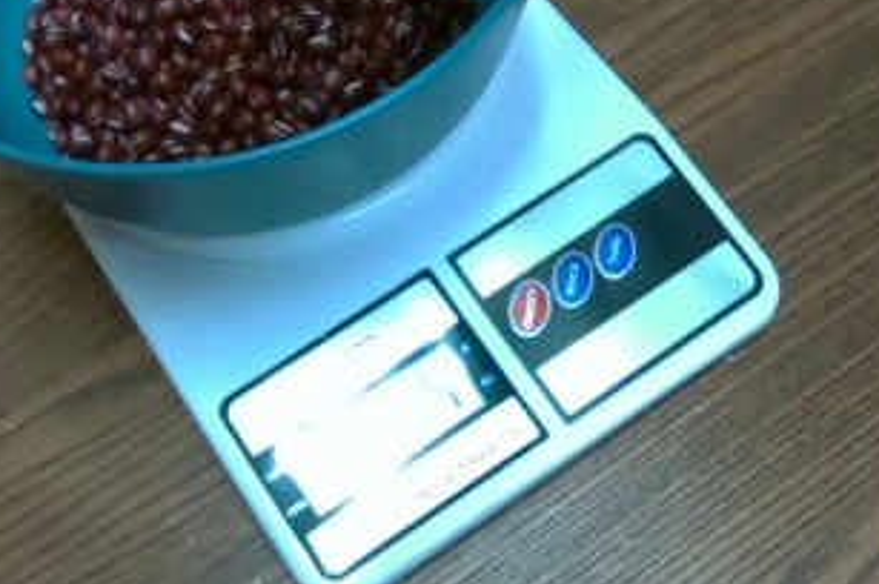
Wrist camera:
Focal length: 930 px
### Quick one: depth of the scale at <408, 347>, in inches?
Roughly 10 in from the viewpoint.

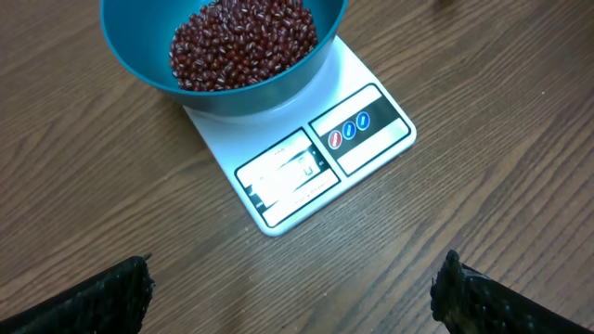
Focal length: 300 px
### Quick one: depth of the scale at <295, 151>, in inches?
Roughly 10 in from the viewpoint.

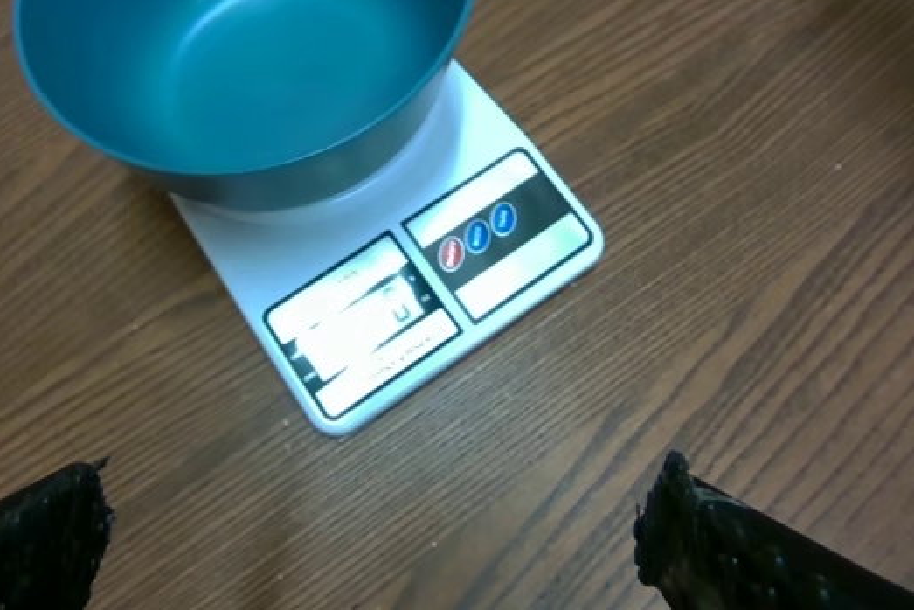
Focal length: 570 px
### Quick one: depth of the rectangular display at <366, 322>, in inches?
Roughly 10 in from the viewpoint.

